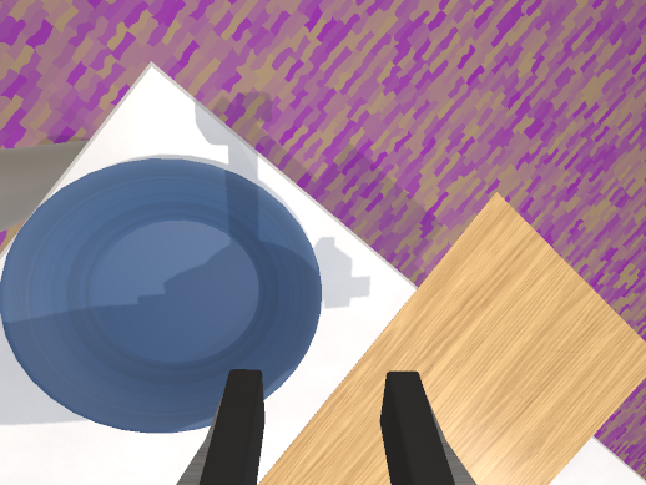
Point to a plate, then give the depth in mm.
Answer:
[159, 293], 208 mm

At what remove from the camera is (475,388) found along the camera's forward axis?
30.0 centimetres

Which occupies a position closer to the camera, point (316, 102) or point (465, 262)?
point (465, 262)

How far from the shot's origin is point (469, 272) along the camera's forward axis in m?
0.263

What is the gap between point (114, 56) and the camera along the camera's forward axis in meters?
0.714

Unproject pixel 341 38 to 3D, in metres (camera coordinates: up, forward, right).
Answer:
(0.464, 0.810, 0.041)

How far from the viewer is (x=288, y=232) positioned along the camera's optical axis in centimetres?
20.0

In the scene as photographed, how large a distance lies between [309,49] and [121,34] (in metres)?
0.384

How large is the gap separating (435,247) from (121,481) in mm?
929

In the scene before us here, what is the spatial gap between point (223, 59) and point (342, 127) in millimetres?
303

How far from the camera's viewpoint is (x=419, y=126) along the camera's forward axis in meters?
0.920

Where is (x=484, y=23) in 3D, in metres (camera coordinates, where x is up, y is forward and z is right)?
(0.538, 0.881, 0.395)

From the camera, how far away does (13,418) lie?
8.39 inches

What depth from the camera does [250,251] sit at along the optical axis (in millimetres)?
213

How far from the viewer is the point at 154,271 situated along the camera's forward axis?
20.4 centimetres

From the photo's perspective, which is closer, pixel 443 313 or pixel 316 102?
pixel 443 313

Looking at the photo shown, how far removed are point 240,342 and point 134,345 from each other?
2.40 inches
